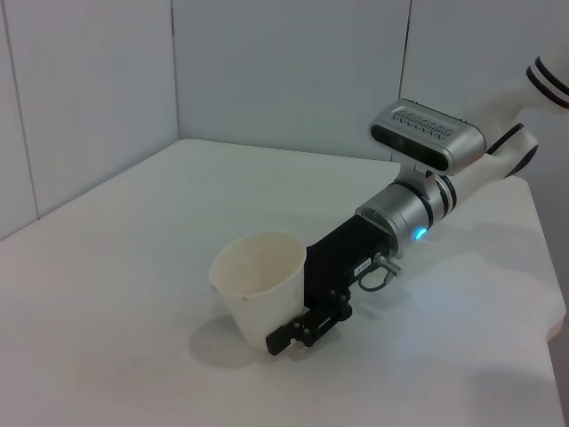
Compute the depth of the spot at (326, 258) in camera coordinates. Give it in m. ~0.455 metres.
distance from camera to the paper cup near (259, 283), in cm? ~44.6 centimetres.
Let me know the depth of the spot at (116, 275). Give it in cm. ~54.4 centimetres.
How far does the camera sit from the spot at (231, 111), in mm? ~936 millimetres.
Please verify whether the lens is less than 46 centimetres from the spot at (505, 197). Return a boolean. False
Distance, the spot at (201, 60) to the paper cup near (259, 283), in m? ~0.571 metres.
